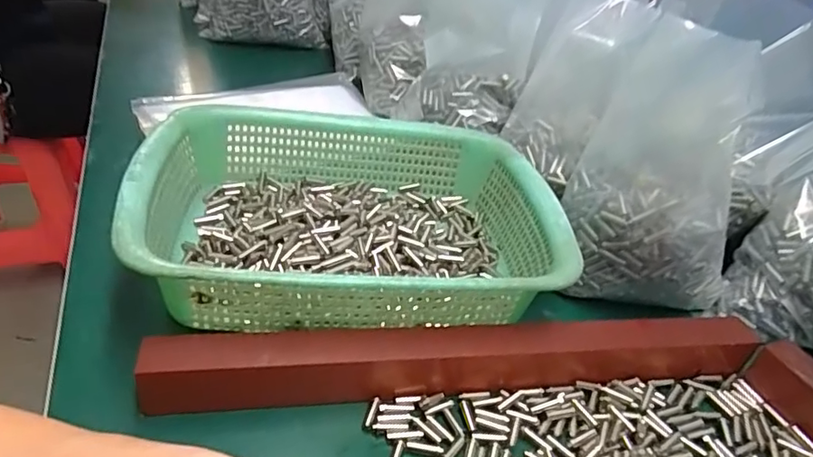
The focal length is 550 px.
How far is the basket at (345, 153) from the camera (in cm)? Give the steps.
Endpoints: (111, 223), (570, 223)
Actual span ≈ 35.0 cm
Span in the image = 570 - 111 = 459 px
Distance = focal length * actual span / span in the image = 550 * 35.0 / 459 = 41.9 cm
